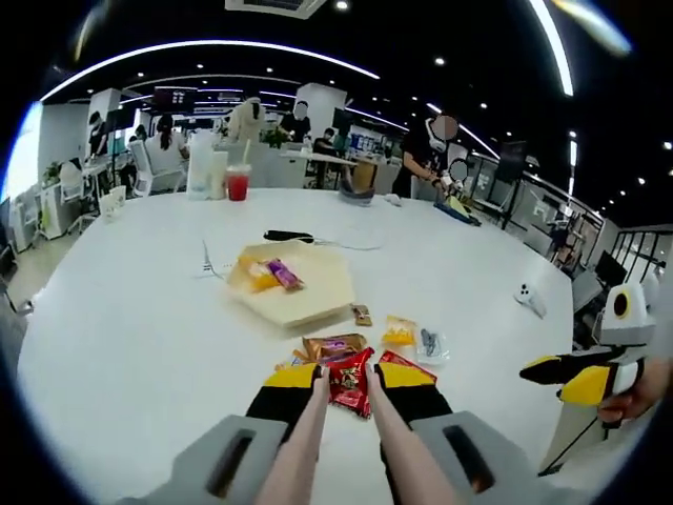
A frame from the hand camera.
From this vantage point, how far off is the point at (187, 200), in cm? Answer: 64.0 centimeters
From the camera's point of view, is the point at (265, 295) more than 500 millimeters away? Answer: No
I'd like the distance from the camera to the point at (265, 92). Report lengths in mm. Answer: 4454 millimeters
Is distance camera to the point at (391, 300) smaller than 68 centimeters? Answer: Yes
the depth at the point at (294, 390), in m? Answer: 0.076 meters
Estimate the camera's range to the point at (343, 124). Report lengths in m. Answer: 3.290 meters
